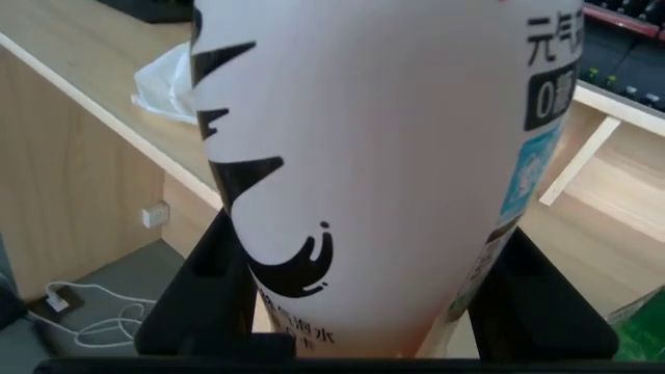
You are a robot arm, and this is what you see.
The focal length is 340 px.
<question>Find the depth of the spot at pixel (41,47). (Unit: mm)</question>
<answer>Looks like 479 millimetres.</answer>
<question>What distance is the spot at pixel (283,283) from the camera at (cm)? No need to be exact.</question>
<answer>I'd estimate 7 centimetres.</answer>
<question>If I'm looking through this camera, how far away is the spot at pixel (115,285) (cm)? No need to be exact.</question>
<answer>About 121 centimetres from the camera.</answer>
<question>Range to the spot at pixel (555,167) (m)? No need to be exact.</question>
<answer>It's about 0.53 metres away.</answer>
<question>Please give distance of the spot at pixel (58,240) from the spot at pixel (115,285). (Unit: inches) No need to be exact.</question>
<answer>Just about 10 inches.</answer>
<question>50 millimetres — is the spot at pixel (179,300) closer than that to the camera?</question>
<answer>no</answer>
